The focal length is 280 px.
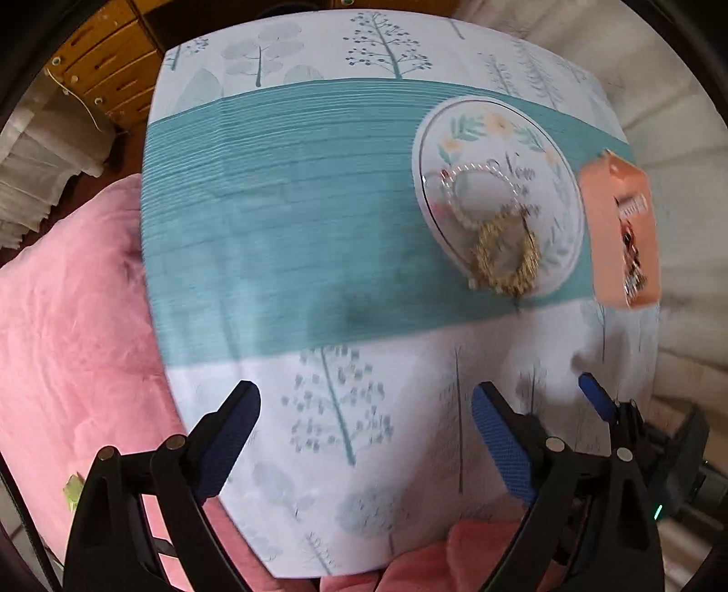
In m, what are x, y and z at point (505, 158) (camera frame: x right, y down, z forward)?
(0.136, -0.143, 0.212)

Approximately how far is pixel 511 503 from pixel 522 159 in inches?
15.41

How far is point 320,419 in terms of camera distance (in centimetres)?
20.9

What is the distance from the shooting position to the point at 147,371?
13.42 inches

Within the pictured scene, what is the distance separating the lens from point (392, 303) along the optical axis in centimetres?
20.9

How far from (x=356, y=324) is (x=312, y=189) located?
0.349ft

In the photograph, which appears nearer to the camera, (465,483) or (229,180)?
(229,180)

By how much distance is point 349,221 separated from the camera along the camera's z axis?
0.200m

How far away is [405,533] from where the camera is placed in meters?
0.232

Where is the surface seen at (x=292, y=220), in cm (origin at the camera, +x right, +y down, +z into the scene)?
(-5.1, -6.5, 19.5)

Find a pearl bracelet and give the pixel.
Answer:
(459, 182)

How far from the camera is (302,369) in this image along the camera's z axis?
0.204 m

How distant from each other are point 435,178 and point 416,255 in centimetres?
6.8

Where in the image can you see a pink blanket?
(68, 341)

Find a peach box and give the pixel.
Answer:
[623, 218]

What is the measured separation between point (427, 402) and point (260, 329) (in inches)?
5.72

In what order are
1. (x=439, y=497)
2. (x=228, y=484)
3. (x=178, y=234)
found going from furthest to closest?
(x=439, y=497) → (x=228, y=484) → (x=178, y=234)

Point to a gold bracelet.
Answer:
[505, 250]

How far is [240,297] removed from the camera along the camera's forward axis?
19.4cm

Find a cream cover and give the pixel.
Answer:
(673, 136)

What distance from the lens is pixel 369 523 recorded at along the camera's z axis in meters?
0.225

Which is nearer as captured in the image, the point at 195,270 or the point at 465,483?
the point at 195,270

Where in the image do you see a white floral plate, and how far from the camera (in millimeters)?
(537, 150), 216 millimeters
